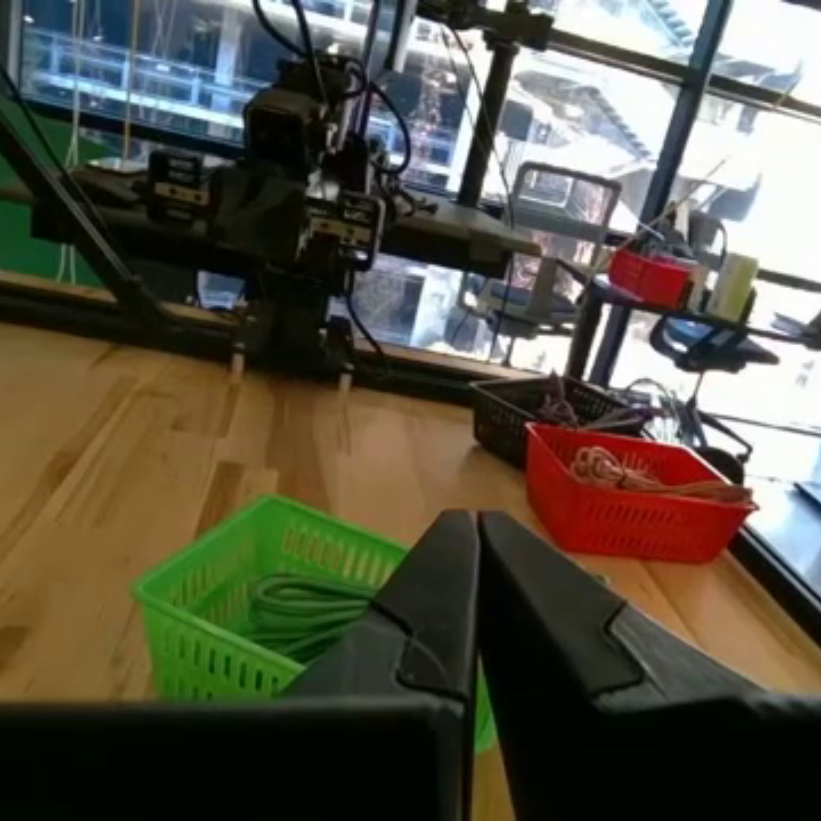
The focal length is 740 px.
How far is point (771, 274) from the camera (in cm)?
371.0
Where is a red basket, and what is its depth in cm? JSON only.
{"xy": [619, 523], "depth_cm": 52.2}
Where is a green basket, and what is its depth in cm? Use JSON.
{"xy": [279, 537], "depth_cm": 38.0}
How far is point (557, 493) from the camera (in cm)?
53.2
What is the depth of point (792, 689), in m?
0.431
